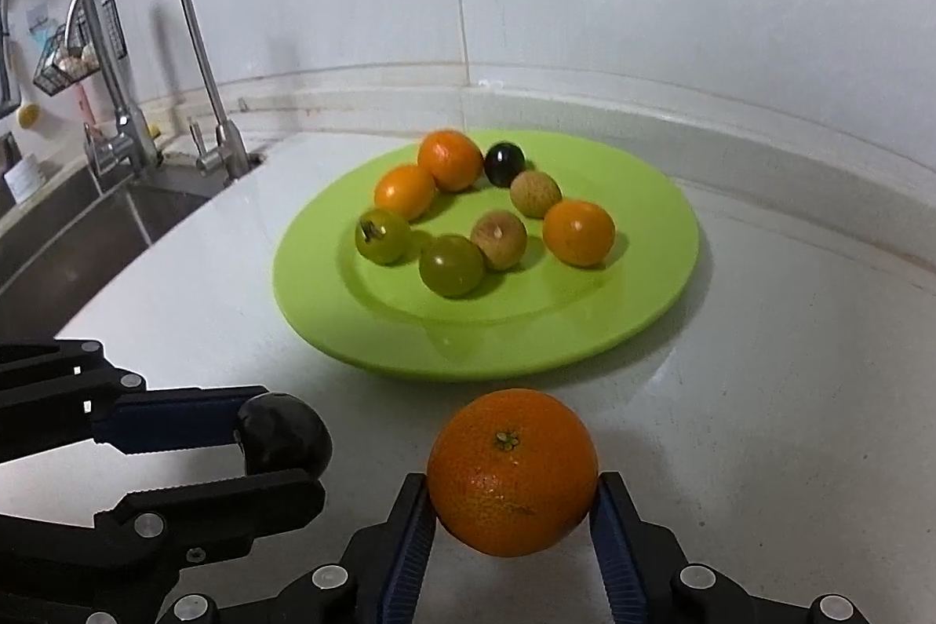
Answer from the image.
straight-line distance the green plate at x=537, y=316 to the small orange at x=450, y=157 (centimetres) = 12.7
the biggest orange at x=511, y=468 - width (centimetres) = 3.9
sensor-to-biggest orange at x=511, y=468 distance (centimetres) = 9.7
camera-to-dark fruit at x=280, y=433 distance (centimetres) = 11.3
